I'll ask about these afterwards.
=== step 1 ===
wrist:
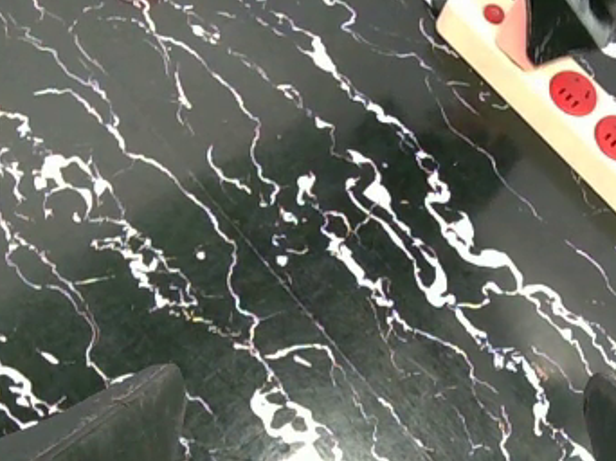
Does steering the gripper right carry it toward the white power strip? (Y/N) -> Y.
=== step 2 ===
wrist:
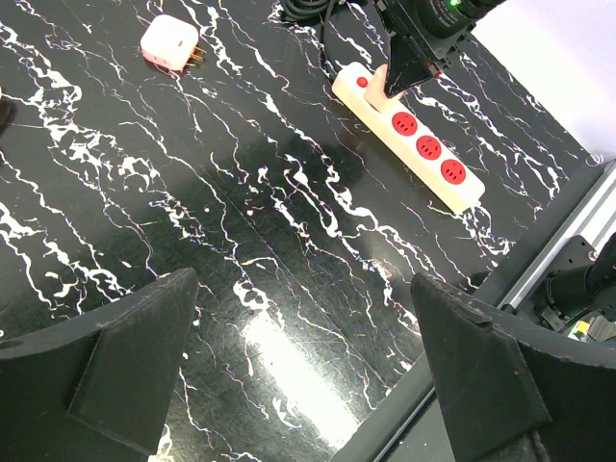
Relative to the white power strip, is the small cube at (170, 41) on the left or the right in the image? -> Left.
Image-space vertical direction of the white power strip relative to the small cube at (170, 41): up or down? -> Down.
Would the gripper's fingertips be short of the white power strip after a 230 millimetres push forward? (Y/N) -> Y.
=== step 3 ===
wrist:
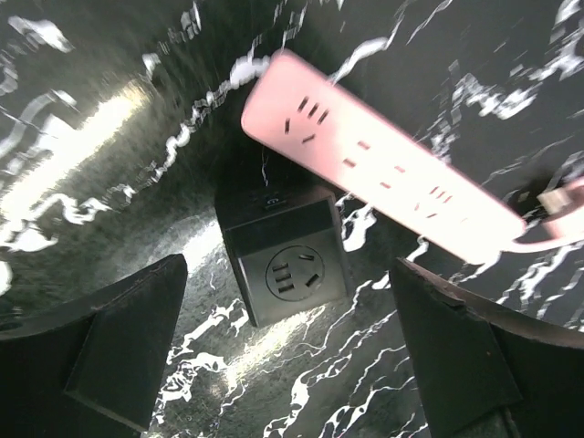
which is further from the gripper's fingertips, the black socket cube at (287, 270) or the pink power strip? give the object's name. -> The pink power strip.
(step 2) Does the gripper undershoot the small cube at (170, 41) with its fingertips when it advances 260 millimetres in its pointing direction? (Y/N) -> Y.
